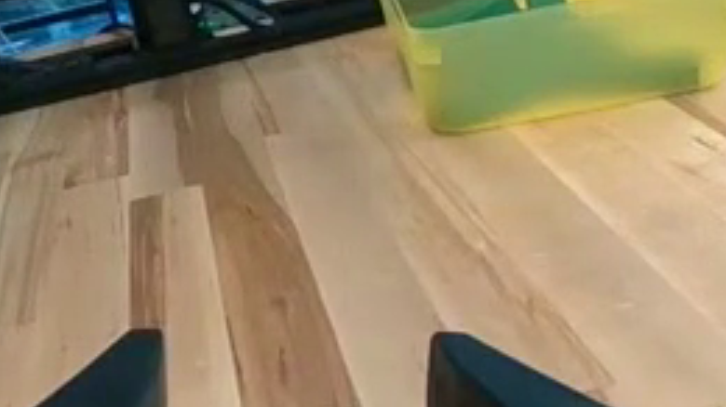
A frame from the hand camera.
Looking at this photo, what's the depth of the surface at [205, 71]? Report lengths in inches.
28.3
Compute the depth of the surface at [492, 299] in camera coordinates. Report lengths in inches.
15.4
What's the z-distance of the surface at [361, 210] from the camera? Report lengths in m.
0.477
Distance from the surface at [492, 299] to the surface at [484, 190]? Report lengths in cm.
9.9
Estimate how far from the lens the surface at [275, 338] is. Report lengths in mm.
385
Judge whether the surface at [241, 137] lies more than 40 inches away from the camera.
Nope.
